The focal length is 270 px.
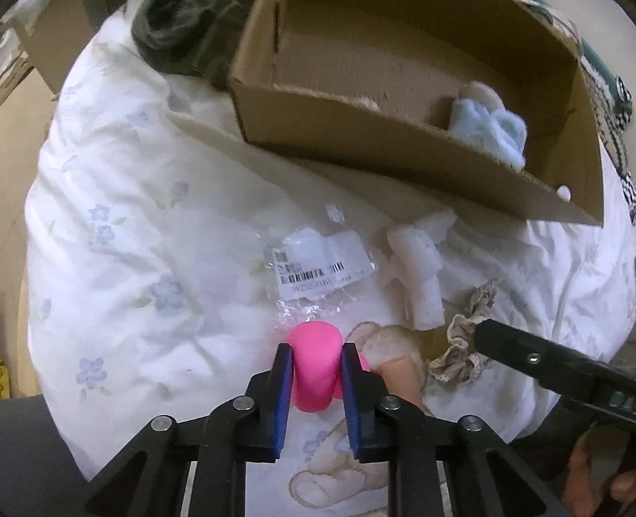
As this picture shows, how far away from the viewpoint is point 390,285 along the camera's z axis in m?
0.169

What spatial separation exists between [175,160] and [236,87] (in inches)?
3.56

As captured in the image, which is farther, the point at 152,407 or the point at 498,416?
the point at 498,416

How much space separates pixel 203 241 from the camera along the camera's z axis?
0.147 meters

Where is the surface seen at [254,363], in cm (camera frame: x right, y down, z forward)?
(-3.5, 5.8, 14.0)

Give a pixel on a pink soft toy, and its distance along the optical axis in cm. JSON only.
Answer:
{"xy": [317, 368], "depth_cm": 11.0}

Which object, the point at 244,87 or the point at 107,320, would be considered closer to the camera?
the point at 244,87

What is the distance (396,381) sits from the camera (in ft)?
0.480

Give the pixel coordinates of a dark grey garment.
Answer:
(186,27)

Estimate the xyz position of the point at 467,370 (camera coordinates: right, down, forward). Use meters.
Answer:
(0.098, 0.071, 0.148)

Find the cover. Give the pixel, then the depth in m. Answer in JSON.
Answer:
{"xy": [133, 244], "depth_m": 0.139}

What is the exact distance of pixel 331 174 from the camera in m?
0.171

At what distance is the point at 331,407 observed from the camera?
142 mm

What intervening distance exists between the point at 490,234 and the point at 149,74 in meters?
0.321

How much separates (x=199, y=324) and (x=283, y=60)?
0.204 m

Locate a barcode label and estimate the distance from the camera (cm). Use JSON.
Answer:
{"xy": [314, 273], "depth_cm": 14.9}

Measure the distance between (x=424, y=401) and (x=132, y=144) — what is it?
0.269 meters

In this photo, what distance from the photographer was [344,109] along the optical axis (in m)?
0.095

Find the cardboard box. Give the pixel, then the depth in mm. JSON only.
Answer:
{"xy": [407, 142], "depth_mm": 115}

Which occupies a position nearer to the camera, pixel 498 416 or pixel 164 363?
pixel 164 363

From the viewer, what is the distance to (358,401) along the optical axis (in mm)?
77

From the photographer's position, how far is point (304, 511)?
12.2 cm
